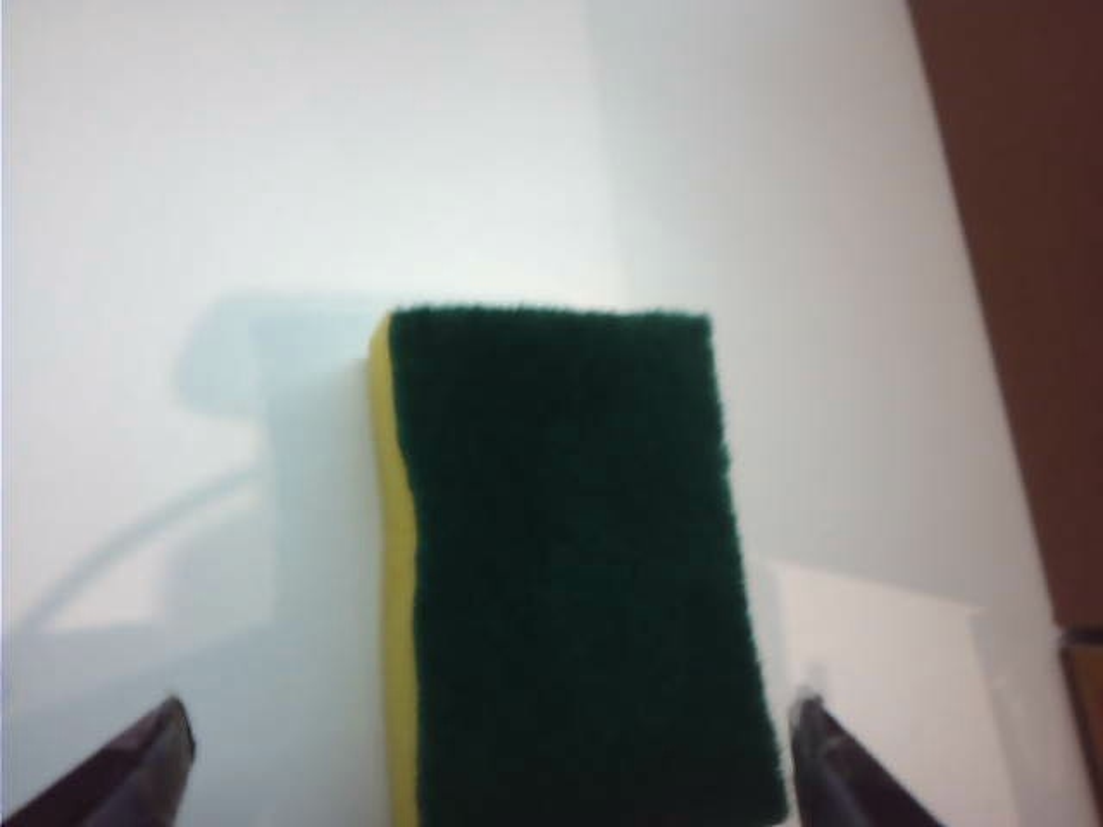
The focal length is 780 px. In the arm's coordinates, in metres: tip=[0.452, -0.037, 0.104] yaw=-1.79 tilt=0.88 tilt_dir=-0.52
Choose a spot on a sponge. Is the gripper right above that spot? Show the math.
Sponge: pixel (573, 679)
Going straight down, the gripper lands at: (425, 712)
Offset right in the picture ~ 0.027 m
Offset up in the picture ~ 0.005 m
Picture right, in the arm's axes = (cos(yaw), sin(yaw)) = (cos(-1.79), sin(-1.79)) = (-0.217, -0.976)
Picture up, in the arm's axes = (-sin(yaw), cos(yaw)) = (0.976, -0.217)
Move = offset right * picture right + offset up * picture up = 0.027 * (-0.217, -0.976) + 0.005 * (0.976, -0.217) = (-0.001, -0.027) m
Target = tip + move = (0.452, -0.037) + (-0.001, -0.027) = (0.451, -0.064) m
Distance to move = sqrt((-0.001)**2 + (-0.027)**2) = 0.027 m
Lined up (within 0.02 m)? 0.027 >= 0.02, so no
